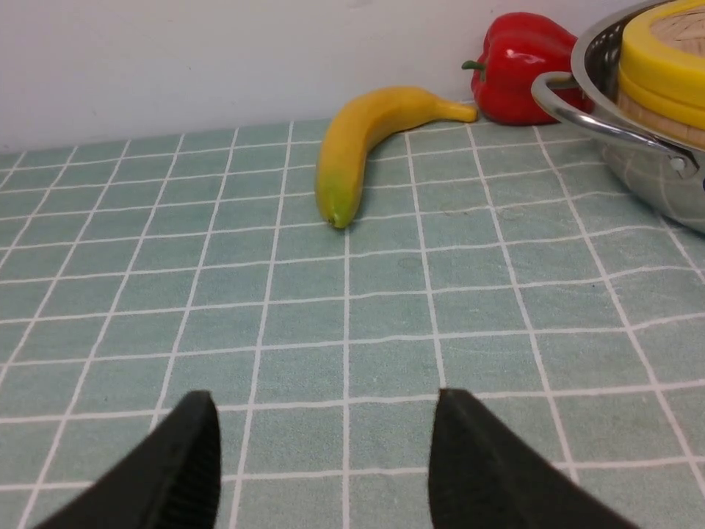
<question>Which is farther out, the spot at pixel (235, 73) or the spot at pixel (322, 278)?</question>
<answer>The spot at pixel (235, 73).</answer>
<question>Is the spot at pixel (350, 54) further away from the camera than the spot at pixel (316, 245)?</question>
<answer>Yes.</answer>
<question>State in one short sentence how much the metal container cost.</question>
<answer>The photo can't show what the metal container cost.</answer>
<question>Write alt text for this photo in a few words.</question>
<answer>Banana and red pepper on checked cloth</answer>
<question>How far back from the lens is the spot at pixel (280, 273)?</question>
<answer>Approx. 0.394 meters.</answer>
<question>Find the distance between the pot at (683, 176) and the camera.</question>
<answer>Approx. 0.346 meters.</answer>
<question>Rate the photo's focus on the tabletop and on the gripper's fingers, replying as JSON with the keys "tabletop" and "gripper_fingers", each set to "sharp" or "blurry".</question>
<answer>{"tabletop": "sharp", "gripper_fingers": "blurry"}</answer>
